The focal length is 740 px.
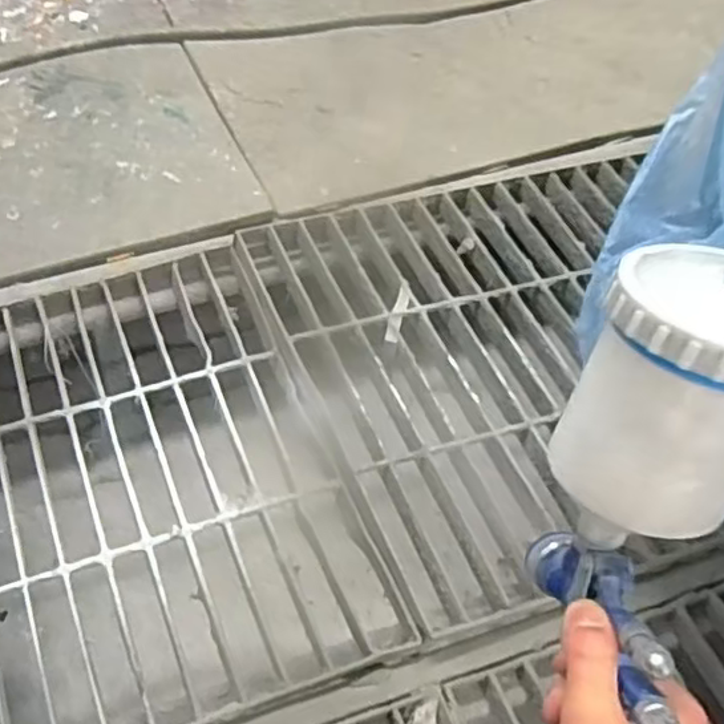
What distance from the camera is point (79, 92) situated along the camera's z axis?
1.11 meters

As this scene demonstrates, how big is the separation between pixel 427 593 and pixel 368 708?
0.14 metres

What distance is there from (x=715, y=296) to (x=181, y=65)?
102.6 cm

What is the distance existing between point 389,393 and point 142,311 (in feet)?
1.07

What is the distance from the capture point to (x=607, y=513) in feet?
1.33

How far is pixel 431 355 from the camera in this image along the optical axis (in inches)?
35.84

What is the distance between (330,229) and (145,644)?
23.08 inches

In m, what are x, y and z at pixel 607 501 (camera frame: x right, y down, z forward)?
(0.114, 0.072, 0.403)

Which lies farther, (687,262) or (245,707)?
(245,707)

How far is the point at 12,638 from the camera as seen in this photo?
803mm

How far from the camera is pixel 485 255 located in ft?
3.40

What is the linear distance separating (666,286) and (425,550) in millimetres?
459

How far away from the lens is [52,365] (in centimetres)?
81.8

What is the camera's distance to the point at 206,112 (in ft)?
3.67

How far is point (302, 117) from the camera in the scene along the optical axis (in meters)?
1.15

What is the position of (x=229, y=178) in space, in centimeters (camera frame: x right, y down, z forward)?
(-19.7, -25.2, 104.0)

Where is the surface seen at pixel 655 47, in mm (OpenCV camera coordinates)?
(454, -515, 1436)

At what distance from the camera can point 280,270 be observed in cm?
95.5

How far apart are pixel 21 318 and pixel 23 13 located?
0.67 meters
